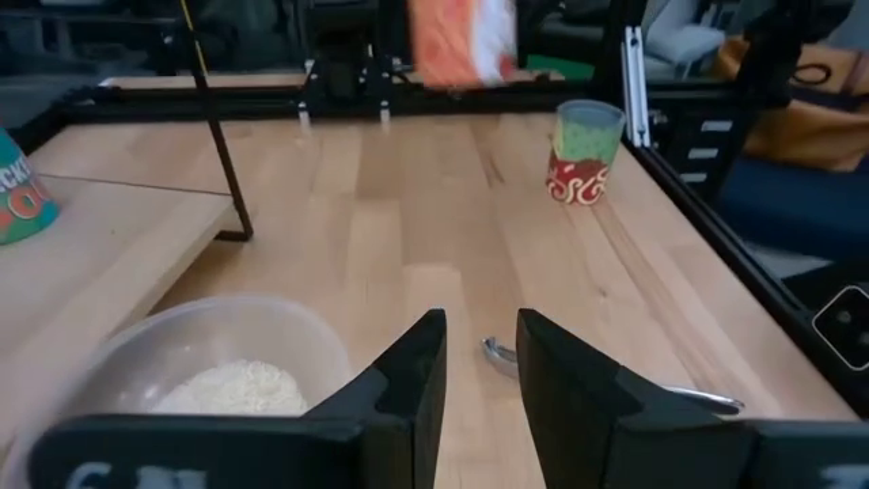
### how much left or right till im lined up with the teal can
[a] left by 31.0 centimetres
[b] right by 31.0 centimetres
a

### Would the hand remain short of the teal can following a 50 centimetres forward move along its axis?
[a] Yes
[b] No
b

